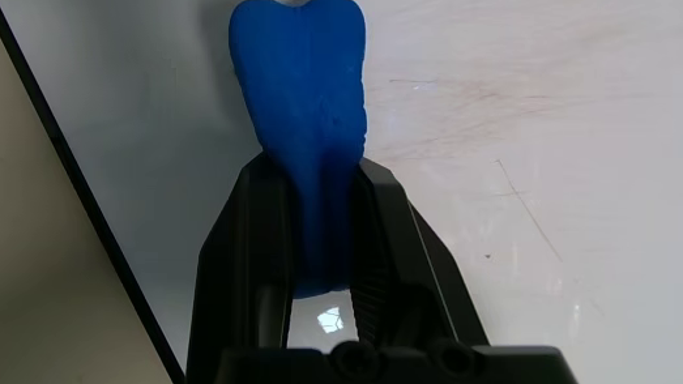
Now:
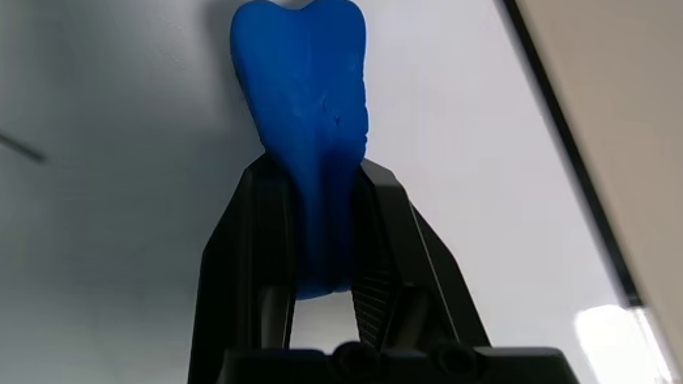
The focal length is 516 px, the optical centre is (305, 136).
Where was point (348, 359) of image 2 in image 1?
on the gripper
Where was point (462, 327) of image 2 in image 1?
on the gripper
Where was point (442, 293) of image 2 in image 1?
on the gripper
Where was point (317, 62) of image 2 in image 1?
moved
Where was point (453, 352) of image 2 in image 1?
on the gripper
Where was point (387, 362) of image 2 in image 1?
on the gripper
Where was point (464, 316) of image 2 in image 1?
on the gripper
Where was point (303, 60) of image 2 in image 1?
moved
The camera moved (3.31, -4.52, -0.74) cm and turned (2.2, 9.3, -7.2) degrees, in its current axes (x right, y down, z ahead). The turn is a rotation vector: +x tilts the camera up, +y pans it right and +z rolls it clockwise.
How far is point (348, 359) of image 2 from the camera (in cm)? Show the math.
Match in image 1: it moves with the camera, so can't triangulate
Depth by eye ≈ 6.5 cm
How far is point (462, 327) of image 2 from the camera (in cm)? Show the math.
Match in image 1: it moves with the camera, so can't triangulate
Depth by eye ≈ 8.0 cm
